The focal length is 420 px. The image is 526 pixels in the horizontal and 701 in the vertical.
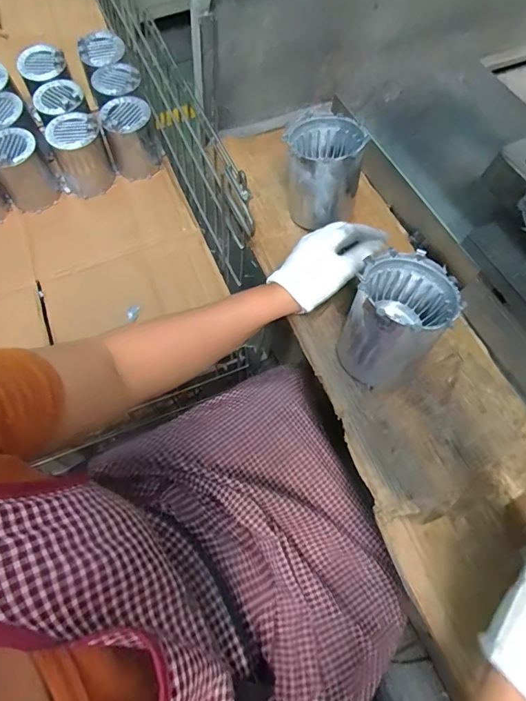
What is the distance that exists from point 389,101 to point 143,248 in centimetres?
44.9

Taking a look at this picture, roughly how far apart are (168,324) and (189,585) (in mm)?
252

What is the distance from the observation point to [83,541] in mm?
271

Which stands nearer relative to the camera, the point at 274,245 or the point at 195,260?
the point at 274,245

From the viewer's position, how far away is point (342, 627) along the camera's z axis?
0.535 m

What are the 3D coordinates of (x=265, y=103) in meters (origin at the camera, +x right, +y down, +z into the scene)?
(0.005, -0.393, 0.636)

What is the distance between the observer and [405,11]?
0.586m

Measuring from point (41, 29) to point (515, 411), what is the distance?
116.3cm

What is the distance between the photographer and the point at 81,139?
0.652m

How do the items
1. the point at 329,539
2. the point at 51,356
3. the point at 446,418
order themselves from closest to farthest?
the point at 51,356, the point at 446,418, the point at 329,539

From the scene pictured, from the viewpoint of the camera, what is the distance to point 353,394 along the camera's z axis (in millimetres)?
484

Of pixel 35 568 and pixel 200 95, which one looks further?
pixel 200 95

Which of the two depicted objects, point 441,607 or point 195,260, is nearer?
point 441,607

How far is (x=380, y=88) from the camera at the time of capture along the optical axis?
59.6cm

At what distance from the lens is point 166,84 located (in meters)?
0.609

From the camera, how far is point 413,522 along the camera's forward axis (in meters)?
0.438

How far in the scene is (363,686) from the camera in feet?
1.728

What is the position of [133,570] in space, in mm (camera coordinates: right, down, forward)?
(-85, 142, 288)

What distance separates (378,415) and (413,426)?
0.038 meters

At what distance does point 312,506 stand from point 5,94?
0.837 meters

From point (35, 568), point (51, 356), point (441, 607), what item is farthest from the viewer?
point (441, 607)

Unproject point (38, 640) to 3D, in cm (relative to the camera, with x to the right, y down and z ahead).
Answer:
(-11.1, 14.1, 21.9)

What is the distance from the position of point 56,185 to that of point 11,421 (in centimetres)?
56.8
